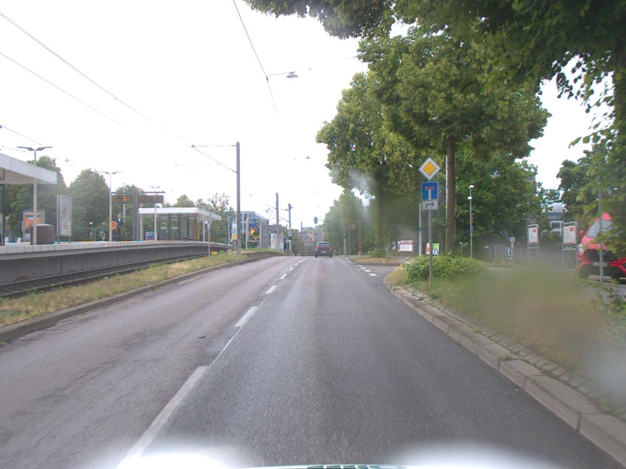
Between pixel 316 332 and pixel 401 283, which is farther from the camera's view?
pixel 401 283

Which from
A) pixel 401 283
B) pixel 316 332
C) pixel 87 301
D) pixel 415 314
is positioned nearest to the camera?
pixel 316 332

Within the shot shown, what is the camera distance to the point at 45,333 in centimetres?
985

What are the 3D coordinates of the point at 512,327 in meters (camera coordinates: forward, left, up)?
(8.66, -2.75, -1.22)

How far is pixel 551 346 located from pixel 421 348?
1.93m

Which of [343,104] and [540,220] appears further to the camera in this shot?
[540,220]

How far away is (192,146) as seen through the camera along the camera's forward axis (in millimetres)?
42462

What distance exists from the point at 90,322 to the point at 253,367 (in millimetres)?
5138

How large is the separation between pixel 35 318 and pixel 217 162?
3228 cm

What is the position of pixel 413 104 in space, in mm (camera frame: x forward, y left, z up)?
(17266, -2757, 3400)

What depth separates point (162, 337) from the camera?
941 centimetres

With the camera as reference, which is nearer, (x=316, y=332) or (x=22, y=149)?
(x=316, y=332)

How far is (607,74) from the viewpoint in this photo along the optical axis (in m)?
6.71

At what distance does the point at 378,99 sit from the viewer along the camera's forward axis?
17986 mm

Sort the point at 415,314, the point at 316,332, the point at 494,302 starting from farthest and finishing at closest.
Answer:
1. the point at 415,314
2. the point at 494,302
3. the point at 316,332

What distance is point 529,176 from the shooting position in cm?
6684

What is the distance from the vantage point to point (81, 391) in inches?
243

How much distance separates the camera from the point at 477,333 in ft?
29.1

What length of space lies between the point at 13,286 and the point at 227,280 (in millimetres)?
6722

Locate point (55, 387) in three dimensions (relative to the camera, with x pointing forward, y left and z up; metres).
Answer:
(6.31, 2.55, -1.44)

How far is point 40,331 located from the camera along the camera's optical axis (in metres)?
10.1

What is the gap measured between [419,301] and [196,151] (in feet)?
102

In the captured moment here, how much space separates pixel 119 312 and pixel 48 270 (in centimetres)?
1248
